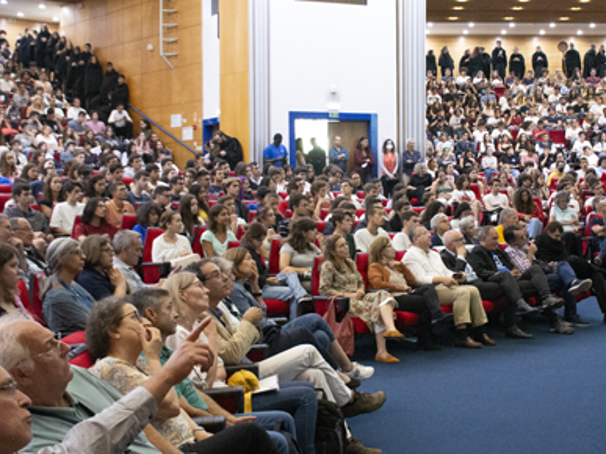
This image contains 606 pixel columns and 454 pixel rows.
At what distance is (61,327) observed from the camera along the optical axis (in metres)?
3.74

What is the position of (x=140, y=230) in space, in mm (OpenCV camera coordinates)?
(-1219, 29, 6341)

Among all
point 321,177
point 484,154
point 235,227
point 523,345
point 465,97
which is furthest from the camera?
point 465,97

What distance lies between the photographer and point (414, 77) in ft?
42.0

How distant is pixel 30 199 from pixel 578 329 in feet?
14.5

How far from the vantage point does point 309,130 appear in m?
12.8

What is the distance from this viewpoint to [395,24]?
41.4 ft

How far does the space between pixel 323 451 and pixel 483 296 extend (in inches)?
118

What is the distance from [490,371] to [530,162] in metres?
9.22

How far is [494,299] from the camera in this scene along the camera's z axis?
6.02 metres

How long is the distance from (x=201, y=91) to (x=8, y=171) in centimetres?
618

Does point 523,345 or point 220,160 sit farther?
point 220,160

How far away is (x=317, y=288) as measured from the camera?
541 centimetres

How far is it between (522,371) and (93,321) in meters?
3.10

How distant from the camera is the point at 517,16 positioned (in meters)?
18.6

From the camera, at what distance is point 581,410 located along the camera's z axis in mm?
3987

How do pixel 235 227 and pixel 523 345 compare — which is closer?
pixel 523 345

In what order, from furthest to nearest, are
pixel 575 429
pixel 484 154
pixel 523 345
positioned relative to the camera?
pixel 484 154
pixel 523 345
pixel 575 429

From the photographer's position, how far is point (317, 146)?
12760mm

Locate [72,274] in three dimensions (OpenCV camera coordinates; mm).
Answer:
(-1058, 221, 3918)

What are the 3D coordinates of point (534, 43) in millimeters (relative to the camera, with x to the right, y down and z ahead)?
(5980, -4759, 20695)

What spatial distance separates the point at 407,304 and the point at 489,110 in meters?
11.8

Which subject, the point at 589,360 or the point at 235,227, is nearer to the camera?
the point at 589,360
